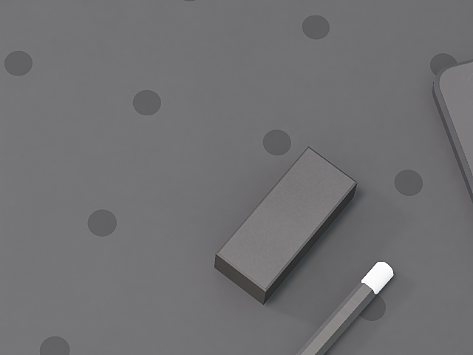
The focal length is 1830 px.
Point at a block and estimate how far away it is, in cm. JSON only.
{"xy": [285, 225], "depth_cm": 69.9}
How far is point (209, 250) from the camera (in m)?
0.711
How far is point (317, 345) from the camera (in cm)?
69.0
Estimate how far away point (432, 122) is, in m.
0.737
